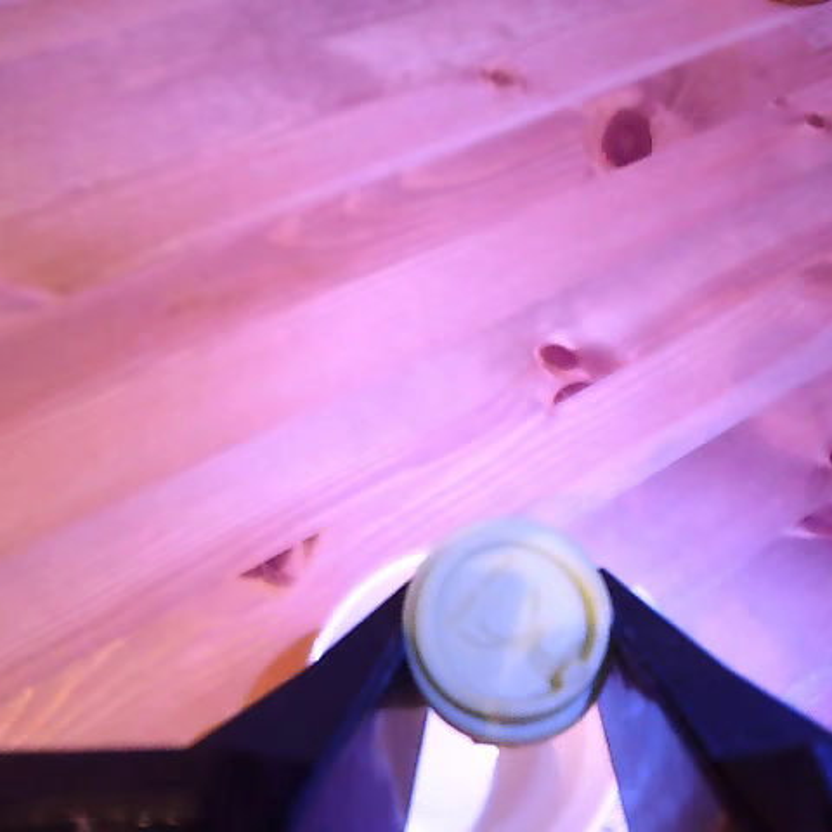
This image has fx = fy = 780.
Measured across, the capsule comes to 27mm.
